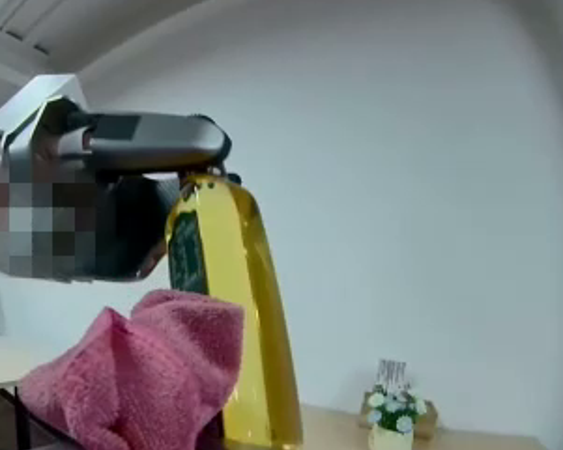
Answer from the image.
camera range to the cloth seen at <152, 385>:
2.6 inches
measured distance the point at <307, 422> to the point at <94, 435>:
36.5 inches
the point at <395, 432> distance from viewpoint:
24.2 inches
